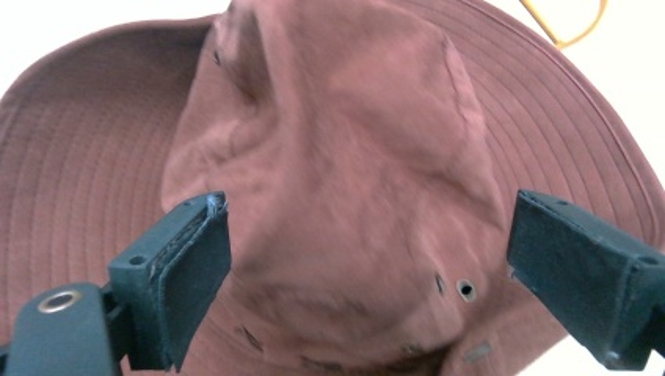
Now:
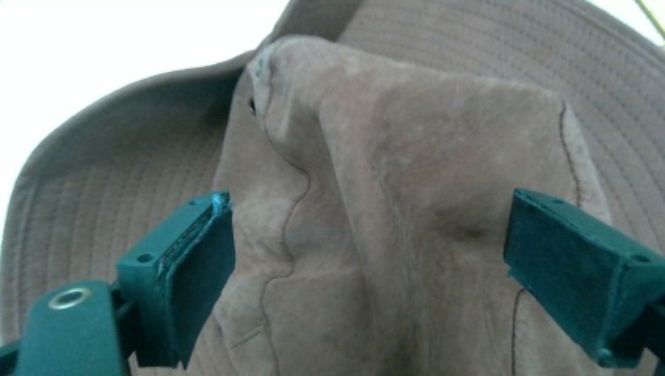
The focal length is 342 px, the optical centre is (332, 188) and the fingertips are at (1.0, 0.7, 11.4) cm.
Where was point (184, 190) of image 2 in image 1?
[152, 139]
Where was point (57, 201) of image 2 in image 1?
[35, 125]
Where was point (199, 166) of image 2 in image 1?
[168, 120]
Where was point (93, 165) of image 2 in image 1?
[73, 100]
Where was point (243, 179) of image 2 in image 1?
[205, 119]
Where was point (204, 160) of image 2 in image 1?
[173, 116]
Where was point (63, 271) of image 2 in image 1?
[31, 189]
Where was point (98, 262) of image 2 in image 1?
[64, 188]
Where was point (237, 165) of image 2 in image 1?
[201, 107]
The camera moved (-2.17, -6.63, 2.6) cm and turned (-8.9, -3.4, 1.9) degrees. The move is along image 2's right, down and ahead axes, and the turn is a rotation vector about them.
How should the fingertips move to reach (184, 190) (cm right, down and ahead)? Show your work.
In image 1: (152, 139)
Lens distortion: small
With the camera's turn undone = (152, 139) rotated by (8.9, 3.4, -1.9) degrees = (169, 91)
Disparity in y = 91 - 190 = -99 px
Pixels from centre = 91 - 188 = -97 px
Depth = (focal length × move down - pixels from centre × move ahead) / disparity = (342 × (-6.63) - (-97) × 2.6) / (-99) = (-2267.46 - (-252.2)) / (-99) = -2015.26 / (-99) = 20.4 cm
Right of the camera = (x - centre x) × depth / focal length = (184 - 332) × 20.4 / 342 = -8.8 cm
Down from the camera = (y - centre y) × depth / focal length = (190 - 188) × 20.4 / 342 = 0.1 cm
Offset = (right, down, depth) - fingertips = (-8.8, 0.1, 20.4) - (1.0, 0.7, 11.4) = (-9.8, -0.6, 9.0) cm
Between the fingers? no
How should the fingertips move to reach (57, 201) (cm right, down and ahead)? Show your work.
In image 1: (35, 125)
Lens distortion: small
With the camera's turn undone = (35, 125) rotated by (8.9, 3.4, -1.9) degrees = (56, 82)
Disparity in y = 82 - 201 = -119 px
Pixels from centre = 82 - 188 = -106 px
Depth = (focal length × move down - pixels from centre × move ahead) / disparity = (342 × (-6.63) - (-106) × 2.6) / (-119) = (-2267.46 - (-275.6)) / (-119) = -1991.86 / (-119) = 16.7 cm
Right of the camera ≈ -13.6 cm
Down from the camera ≈ 0.6 cm
Offset = (right, down, depth) - fingertips = (-13.6, 0.6, 16.7) - (1.0, 0.7, 11.4) = (-14.6, -0.1, 5.3) cm
Between the fingers? no
